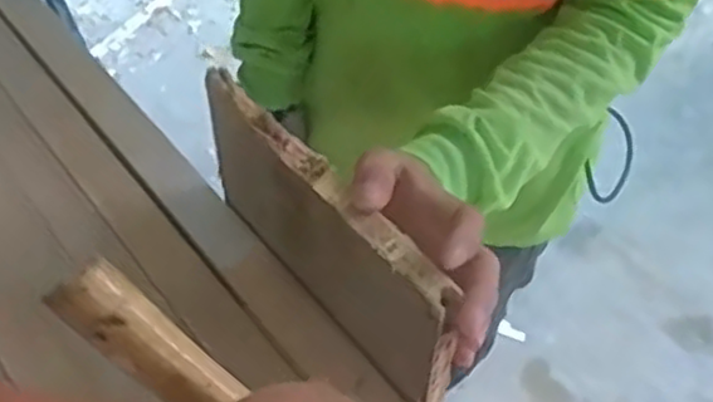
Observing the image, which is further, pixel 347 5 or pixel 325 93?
pixel 325 93

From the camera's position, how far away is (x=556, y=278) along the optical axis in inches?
63.57

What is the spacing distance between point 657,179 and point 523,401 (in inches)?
27.99

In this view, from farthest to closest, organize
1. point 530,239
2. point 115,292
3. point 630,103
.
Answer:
point 630,103 > point 530,239 > point 115,292

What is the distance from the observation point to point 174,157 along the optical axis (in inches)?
26.71

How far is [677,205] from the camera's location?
1.83 metres

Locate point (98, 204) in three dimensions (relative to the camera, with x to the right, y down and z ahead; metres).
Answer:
(-0.201, 0.002, 0.639)

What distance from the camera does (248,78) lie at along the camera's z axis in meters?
0.86

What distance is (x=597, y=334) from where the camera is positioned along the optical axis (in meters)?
1.53

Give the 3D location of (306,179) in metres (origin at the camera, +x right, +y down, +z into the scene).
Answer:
(-0.030, -0.013, 0.493)

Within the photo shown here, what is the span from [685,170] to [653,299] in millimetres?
364

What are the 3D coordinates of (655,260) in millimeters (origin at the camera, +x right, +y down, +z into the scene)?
(634, 126, 1769)

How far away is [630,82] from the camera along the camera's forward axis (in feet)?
2.10

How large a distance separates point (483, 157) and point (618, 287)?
111.4 cm

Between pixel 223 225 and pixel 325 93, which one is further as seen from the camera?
pixel 325 93

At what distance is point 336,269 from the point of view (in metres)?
0.51

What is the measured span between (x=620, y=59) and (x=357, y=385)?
0.32 metres

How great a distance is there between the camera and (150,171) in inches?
26.15

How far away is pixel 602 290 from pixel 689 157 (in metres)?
0.48

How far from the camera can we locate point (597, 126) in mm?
770

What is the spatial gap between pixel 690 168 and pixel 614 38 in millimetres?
1348

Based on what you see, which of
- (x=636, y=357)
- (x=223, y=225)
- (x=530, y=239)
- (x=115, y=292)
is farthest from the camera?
(x=636, y=357)

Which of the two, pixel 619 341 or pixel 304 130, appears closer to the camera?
pixel 304 130
